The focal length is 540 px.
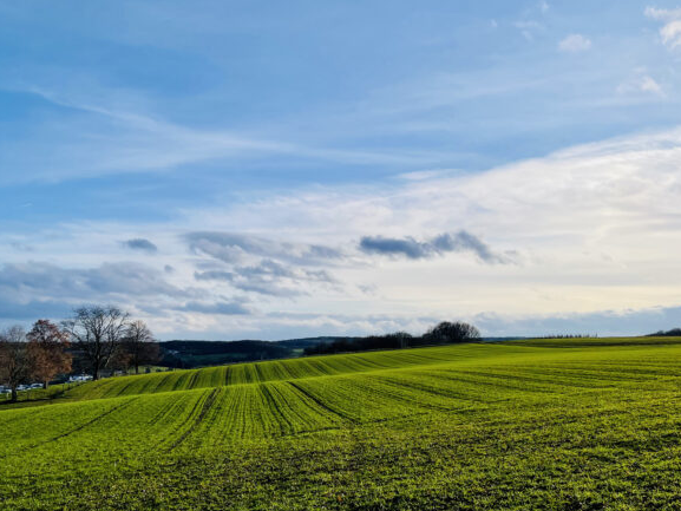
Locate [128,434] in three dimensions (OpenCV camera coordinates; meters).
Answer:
(-16.69, 14.14, 44.72)

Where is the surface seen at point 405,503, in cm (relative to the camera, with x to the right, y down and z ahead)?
(234, 878, 1975)

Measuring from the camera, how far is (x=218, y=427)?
44.9 m

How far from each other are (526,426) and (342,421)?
15611 mm

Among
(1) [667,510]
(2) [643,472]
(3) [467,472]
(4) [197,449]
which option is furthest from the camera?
(4) [197,449]

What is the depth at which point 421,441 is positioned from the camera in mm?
29969

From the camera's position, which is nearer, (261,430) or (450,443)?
(450,443)

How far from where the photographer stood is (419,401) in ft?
154

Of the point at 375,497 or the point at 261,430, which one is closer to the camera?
the point at 375,497

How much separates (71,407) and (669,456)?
64.5 m

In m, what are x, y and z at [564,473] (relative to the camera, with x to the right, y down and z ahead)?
(8.29, 8.04, 20.18)

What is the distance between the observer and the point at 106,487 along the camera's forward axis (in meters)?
27.4

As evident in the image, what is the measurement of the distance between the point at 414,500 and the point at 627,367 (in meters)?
45.8

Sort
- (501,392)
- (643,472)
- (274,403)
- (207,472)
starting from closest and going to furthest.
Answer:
(643,472)
(207,472)
(501,392)
(274,403)

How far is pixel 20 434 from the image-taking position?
50.3m

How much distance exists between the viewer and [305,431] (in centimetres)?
3930

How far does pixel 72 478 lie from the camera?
30262 millimetres

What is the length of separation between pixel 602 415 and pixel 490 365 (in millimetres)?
46027

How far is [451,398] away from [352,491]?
87.5ft

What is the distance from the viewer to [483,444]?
27.3 meters

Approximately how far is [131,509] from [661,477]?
20180mm

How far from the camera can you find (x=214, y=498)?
2362cm
